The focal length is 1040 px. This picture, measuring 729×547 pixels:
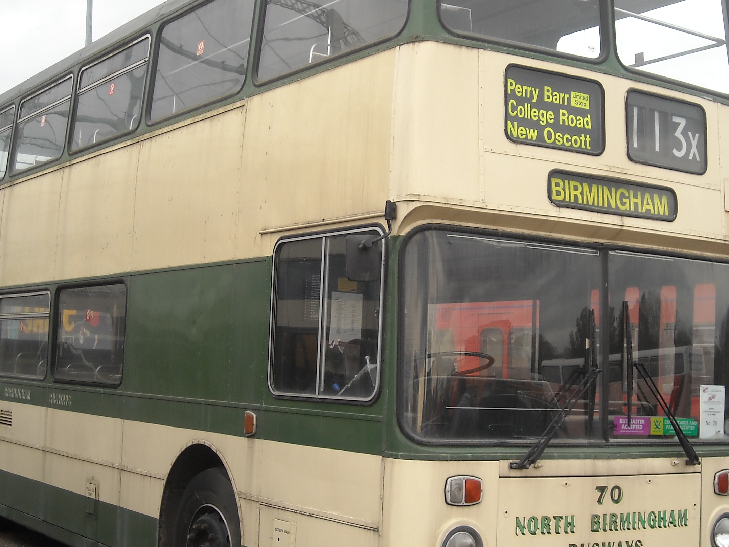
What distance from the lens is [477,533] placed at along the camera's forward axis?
205 inches

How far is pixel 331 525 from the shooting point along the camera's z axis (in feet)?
18.5

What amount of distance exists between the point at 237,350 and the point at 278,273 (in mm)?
700

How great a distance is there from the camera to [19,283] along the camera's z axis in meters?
10.5

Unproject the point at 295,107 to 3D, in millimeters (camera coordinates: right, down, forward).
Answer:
(-423, -1012, 6337)

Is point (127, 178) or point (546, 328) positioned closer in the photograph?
point (546, 328)

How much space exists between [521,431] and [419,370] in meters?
0.67

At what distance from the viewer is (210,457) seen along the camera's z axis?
7136mm

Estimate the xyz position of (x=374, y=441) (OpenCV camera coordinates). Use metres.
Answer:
(0.05, 0.85, 5.32)

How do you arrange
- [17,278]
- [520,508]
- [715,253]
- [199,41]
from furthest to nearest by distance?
1. [17,278]
2. [199,41]
3. [715,253]
4. [520,508]

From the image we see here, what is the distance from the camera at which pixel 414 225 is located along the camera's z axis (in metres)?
5.28

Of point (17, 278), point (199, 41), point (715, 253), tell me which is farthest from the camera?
point (17, 278)

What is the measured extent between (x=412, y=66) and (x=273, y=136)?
4.66ft

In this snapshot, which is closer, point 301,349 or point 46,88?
point 301,349

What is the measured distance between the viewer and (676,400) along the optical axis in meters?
6.06

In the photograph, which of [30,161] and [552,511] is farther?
[30,161]

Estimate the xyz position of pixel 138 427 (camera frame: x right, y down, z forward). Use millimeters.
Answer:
(-1717, 1170, 7966)

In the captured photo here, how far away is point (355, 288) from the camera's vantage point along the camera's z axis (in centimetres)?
553

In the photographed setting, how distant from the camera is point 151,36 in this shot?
27.8ft

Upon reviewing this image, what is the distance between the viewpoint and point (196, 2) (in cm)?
787

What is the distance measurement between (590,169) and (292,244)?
70.7 inches

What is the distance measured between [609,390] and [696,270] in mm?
1053

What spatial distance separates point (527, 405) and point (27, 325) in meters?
6.36
